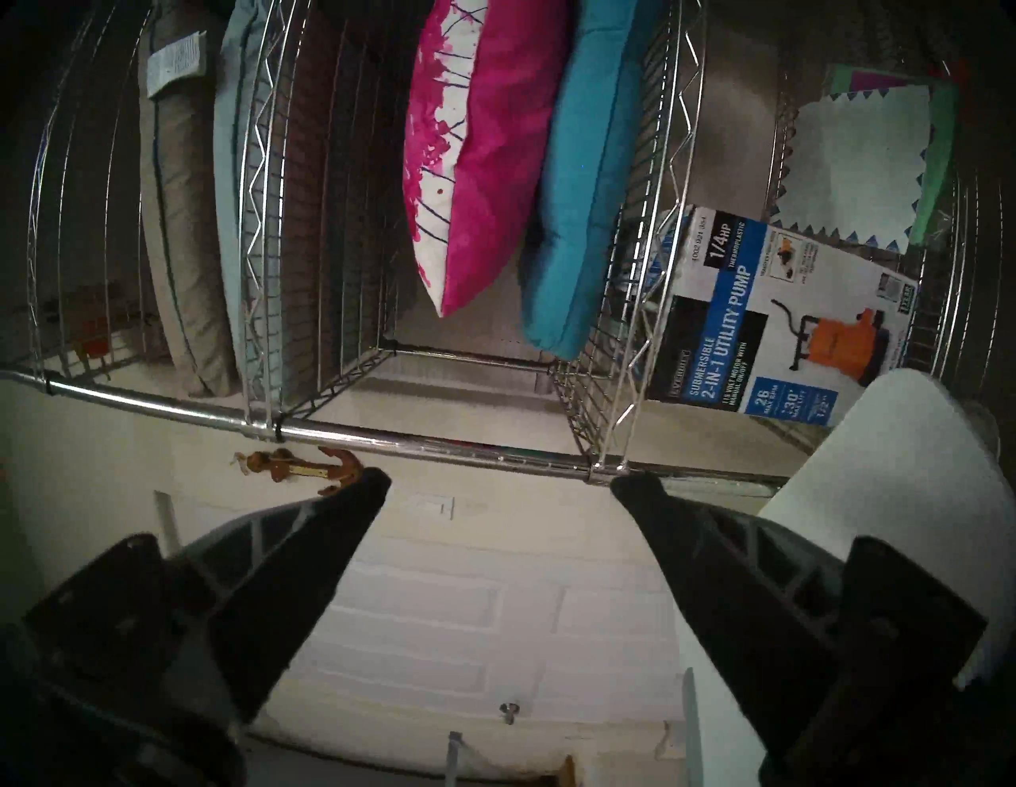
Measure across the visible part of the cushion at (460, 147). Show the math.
Physical size: about 14.7 cm
Edge pixels: (405, 135), (541, 166)
Size in pixels = sqrt((541 - 405)^2 + (166 - 135)^2) = 139 px
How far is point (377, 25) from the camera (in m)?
0.469
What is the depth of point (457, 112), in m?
0.336
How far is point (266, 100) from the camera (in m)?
0.281
